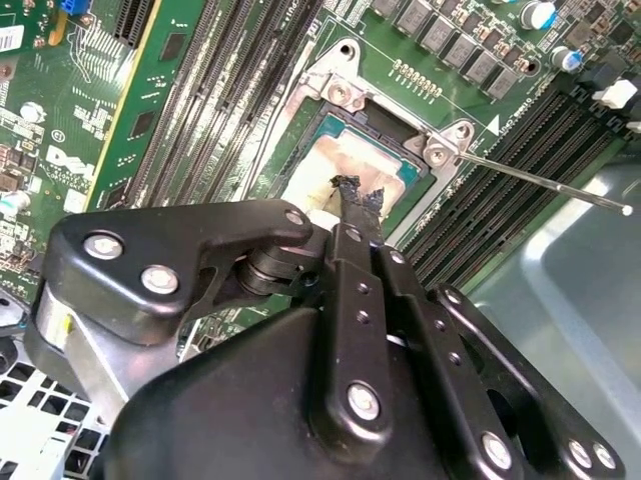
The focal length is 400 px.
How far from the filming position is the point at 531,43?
0.141 m

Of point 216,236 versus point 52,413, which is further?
point 52,413

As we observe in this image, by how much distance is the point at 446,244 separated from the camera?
186mm

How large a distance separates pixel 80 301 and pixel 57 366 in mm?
21

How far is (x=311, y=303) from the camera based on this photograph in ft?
0.335

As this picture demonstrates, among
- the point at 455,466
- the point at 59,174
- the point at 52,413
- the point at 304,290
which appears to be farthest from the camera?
the point at 52,413

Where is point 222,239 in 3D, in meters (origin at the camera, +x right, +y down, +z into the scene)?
(-0.022, 0.000, 0.090)

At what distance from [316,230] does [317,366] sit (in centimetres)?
6.2

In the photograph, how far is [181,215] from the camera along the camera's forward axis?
90 millimetres

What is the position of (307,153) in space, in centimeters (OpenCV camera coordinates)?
(-0.4, -3.3, 15.7)

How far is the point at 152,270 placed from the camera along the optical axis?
0.070m

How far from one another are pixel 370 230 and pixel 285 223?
0.042 m

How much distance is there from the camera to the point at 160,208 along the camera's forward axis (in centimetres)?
8.7

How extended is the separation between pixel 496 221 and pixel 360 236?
86 mm

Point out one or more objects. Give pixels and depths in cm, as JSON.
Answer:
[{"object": "cpu", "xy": [318, 168], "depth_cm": 16.0}, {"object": "thin metal locking lever", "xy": [541, 180], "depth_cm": 11.8}]

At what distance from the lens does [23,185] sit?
0.172m

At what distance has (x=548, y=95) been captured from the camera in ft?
0.489

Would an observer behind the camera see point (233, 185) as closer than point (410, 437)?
No
